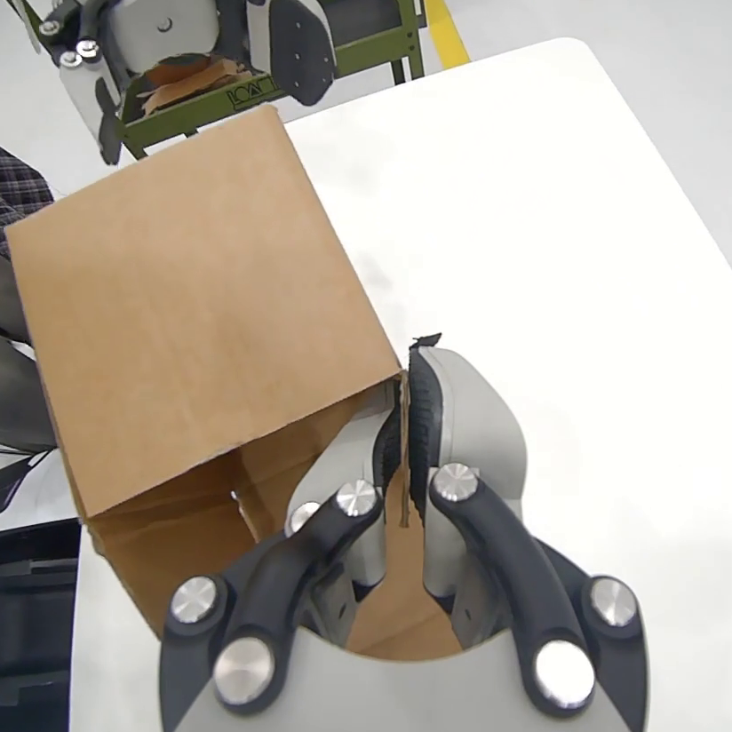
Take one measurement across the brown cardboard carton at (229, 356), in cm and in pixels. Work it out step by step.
True size ≈ 8.0 cm
Edge pixels: (59, 440), (363, 291)
Apparent size = √((363 - 59)² + (440 - 291)²) = 339 px
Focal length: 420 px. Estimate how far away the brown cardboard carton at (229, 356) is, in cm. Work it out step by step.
Depth = focal length × true size / apparent size = 420 × 8.0 / 339 = 9.9 cm
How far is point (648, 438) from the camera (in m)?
0.302
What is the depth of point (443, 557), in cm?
8.3
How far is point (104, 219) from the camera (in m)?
0.105
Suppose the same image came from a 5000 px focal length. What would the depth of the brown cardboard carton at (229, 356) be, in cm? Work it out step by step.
Depth = focal length × true size / apparent size = 5000 × 8.0 / 339 = 118.0 cm
